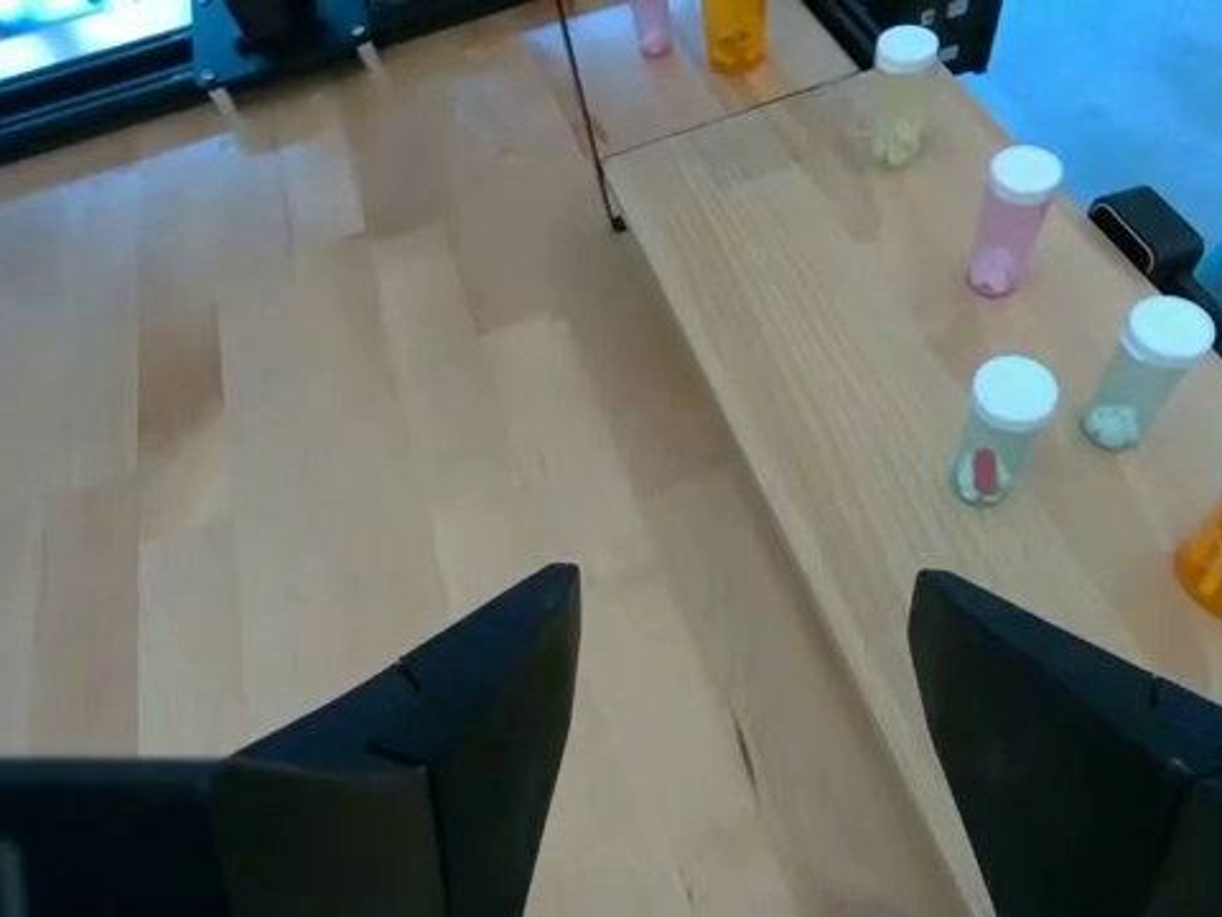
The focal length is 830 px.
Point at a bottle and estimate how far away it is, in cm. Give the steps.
Pixel: (1167, 340)
Edge pixels: (1114, 358), (1175, 389)
Size in the image = sqrt((1175 - 1114)^2 + (389 - 358)^2) = 68 px
Real size ≈ 2.2 cm
Distance from the camera = focal length * real size / size in the image = 830 * 2.2 / 68 = 26.9 cm
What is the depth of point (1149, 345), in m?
0.270
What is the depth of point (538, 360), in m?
0.434
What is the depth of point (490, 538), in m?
0.382
